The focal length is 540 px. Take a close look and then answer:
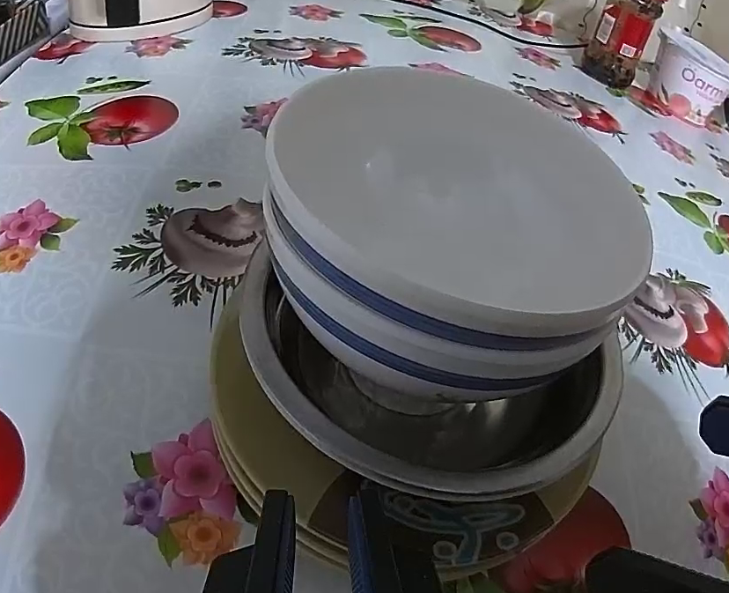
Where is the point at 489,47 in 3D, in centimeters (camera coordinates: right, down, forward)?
(13.8, -27.1, 53.3)

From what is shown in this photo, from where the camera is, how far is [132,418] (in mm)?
193

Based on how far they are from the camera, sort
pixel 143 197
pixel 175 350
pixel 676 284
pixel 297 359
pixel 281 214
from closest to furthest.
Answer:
pixel 281 214, pixel 297 359, pixel 175 350, pixel 143 197, pixel 676 284

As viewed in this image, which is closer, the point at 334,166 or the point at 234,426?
the point at 334,166

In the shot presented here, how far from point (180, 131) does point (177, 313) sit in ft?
0.50

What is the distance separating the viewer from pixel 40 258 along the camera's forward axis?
23.8 cm

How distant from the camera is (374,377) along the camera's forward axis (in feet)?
0.44

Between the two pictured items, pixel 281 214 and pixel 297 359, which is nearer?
pixel 281 214

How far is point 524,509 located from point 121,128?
0.32m

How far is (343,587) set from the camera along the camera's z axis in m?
0.17

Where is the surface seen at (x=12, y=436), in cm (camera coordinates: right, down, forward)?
(-13.9, 5.2, 17.6)

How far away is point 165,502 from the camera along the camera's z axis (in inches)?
6.83

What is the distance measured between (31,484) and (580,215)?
20.8 cm

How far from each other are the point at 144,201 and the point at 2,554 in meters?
0.19

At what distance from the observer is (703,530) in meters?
0.20

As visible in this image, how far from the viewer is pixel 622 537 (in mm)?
193

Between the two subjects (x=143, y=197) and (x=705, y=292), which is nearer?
(x=143, y=197)

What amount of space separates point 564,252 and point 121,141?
0.28 meters

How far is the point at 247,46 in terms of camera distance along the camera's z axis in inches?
16.89

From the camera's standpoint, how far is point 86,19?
404 mm

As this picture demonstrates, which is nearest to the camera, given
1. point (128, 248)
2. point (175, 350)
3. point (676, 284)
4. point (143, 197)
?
point (175, 350)

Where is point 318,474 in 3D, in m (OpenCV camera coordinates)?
(-0.014, 0.054, 0.160)
